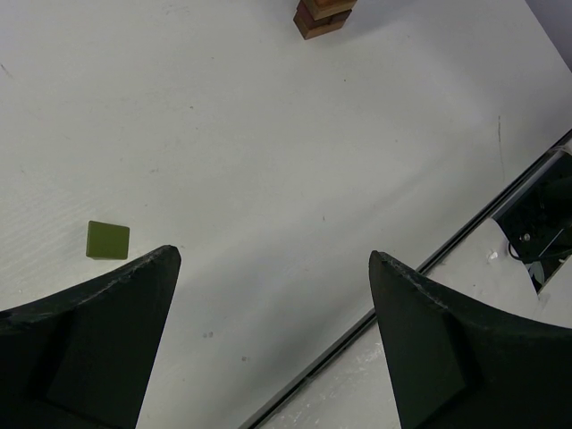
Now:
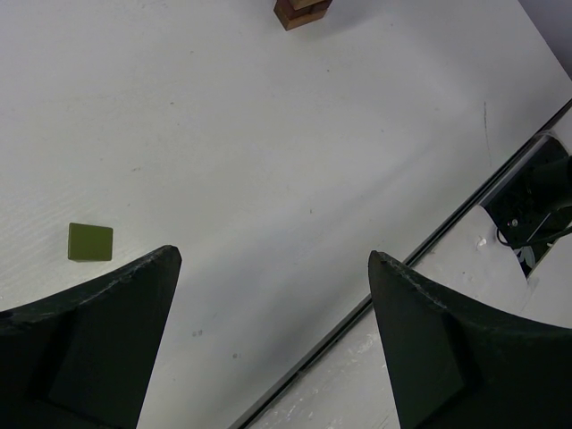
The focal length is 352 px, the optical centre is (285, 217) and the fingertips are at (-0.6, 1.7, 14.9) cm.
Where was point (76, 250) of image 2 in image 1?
[94, 247]
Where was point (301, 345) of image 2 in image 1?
[309, 351]
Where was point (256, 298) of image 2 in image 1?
[265, 302]
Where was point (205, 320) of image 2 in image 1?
[215, 322]
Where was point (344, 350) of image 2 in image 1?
[352, 358]
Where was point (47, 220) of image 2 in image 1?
[67, 217]
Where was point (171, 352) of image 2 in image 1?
[180, 353]
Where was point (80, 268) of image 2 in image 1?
[97, 265]
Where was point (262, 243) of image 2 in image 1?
[273, 248]
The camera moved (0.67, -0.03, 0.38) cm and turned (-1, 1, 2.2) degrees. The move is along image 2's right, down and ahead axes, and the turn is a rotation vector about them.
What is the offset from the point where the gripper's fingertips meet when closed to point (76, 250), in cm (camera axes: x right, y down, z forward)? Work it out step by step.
Match in image 1: (94, 247)
Lens distortion: small
With the camera's turn undone = (94, 247) rotated by (1, -1, -2.2) degrees = (87, 249)
Disparity in x = 87 - 76 = 11 px
Pixels from centre = 87 - 285 = -198 px
Depth = (focal length × move right - pixels from centre × move ahead) / disparity = (352 × 0.67 - (-198) × 0.38) / 11 = (235.84 - (-75.24)) / 11 = 311.08 / 11 = 28.3 cm
Right of the camera ≈ -17.1 cm
Down from the camera ≈ 2.6 cm
From the fingertips = (right, down, depth) - fingertips = (-17.1, 2.6, 28.3) - (-0.6, 1.7, 14.9) = (-16.5, 0.9, 13.4) cm
Between the fingers? no
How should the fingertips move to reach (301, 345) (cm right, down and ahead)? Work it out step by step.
Match in image 1: (309, 351)
Lens distortion: small
With the camera's turn undone = (309, 351) rotated by (1, -1, -2.2) degrees = (308, 343)
Disparity in x = 308 - 301 = 7 px, too small to triangulate
Estimated depth ≈ 34.4 cm
Right of the camera = (x - centre x) × depth / focal length = (301 - 285) × 34.4 / 352 = 1.6 cm
Down from the camera = (y - centre y) × depth / focal length = (345 - 217) × 34.4 / 352 = 12.5 cm
From the fingertips = (right, down, depth) - fingertips = (1.6, 12.5, 34.4) - (-0.6, 1.7, 14.9) = (2.2, 10.8, 19.5) cm
Between the fingers? no
